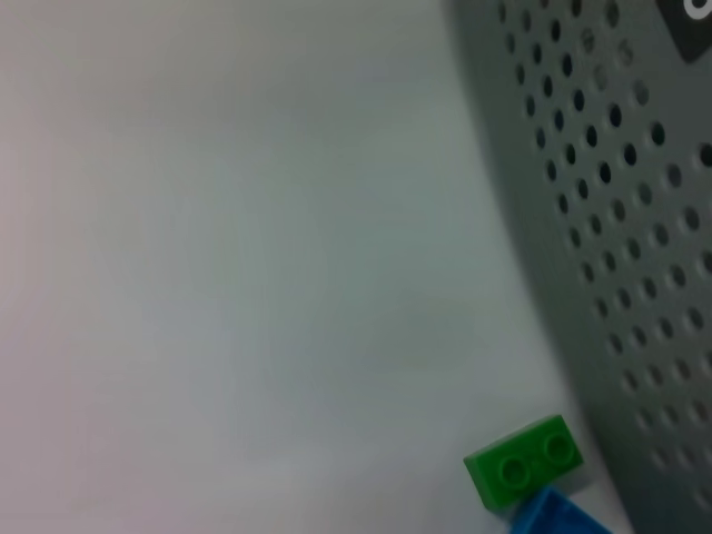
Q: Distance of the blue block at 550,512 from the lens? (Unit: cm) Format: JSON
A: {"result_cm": 20}
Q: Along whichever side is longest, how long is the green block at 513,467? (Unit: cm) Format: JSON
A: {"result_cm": 3}
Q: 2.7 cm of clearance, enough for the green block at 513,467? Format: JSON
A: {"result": true}
